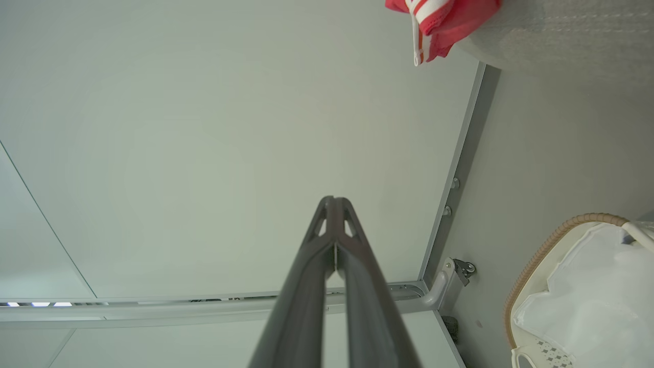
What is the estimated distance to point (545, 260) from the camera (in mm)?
386

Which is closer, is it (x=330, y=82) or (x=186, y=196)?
(x=330, y=82)

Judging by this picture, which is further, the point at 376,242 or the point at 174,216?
the point at 376,242

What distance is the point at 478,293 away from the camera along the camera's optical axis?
0.777 m

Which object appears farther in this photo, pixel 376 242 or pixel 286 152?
pixel 376 242

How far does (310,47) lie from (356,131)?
223 mm

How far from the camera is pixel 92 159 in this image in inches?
24.15

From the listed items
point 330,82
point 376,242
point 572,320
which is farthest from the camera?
point 376,242

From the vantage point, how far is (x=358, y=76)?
1.974 ft

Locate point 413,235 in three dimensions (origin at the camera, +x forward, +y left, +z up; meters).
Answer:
(0.890, -0.300, -0.113)

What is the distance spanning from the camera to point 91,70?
515 millimetres

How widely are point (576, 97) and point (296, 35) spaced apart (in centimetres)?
57.5

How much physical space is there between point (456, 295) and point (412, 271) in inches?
6.74

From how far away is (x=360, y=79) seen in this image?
23.85 inches

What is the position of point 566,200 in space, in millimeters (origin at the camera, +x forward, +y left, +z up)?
(492, -480, 5)

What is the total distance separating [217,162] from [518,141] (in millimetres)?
762

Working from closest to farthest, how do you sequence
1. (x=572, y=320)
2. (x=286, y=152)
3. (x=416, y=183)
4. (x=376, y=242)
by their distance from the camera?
(x=572, y=320)
(x=286, y=152)
(x=416, y=183)
(x=376, y=242)

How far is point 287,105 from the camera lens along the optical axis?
0.623 m

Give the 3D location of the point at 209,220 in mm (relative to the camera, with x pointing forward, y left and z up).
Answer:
(756, 354, -51)

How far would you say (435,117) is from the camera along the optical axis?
66.7 centimetres

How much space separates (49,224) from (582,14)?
113.1 centimetres

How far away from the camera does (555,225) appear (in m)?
0.519

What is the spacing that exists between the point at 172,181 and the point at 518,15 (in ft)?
2.473
